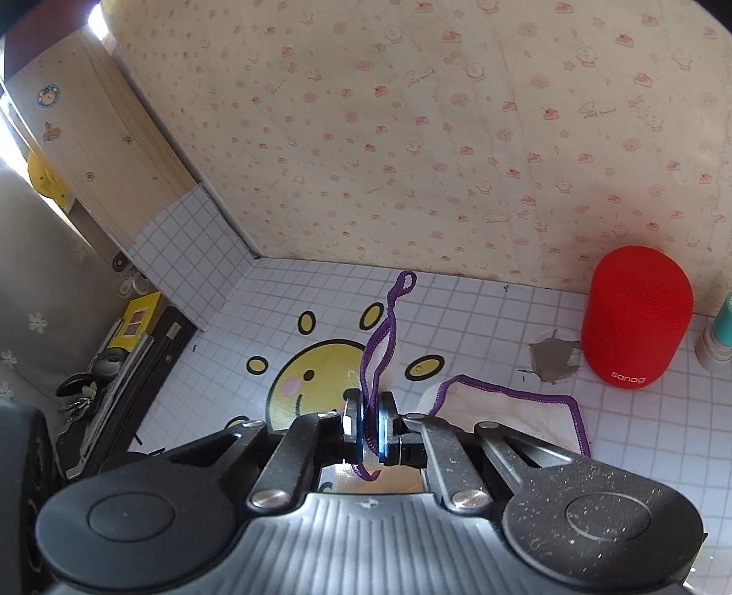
Operator: Please report the distance between the lens and the red speaker located at (637, 315). I need it in centimeters.
Robot: Approx. 15.1 centimetres.
Operator: How far away does the point at (508, 266) sit from the point where this was shot? I need it in centimeters.
Robot: Approx. 28.0 centimetres.
Operator: Give me the range from the camera to the point at (112, 313). I need it in centimeters.
Robot: Approx. 47.6 centimetres.
Operator: So how far away from us is the point at (353, 128) in this picture? I need it in centimeters.
Robot: Approx. 22.9 centimetres.
Operator: When you look at this photo, can you tell me which of the two, the point at (346, 325) or the point at (449, 329), is positioned farther away from the camera that took it?
Robot: The point at (346, 325).
